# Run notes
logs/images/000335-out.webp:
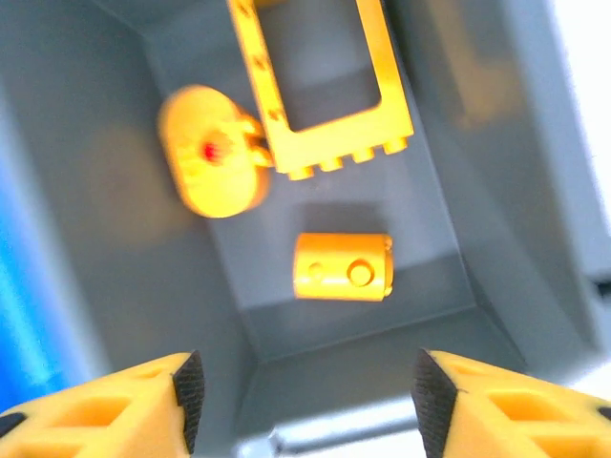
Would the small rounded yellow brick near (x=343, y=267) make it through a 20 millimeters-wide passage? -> no
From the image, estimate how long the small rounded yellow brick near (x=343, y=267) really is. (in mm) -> roughly 49 millimeters
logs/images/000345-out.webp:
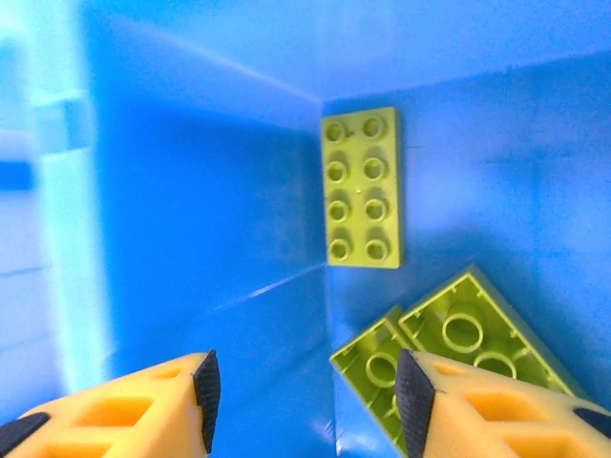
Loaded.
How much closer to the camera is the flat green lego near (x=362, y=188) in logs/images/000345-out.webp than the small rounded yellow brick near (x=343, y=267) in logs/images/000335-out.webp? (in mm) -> 28 millimeters
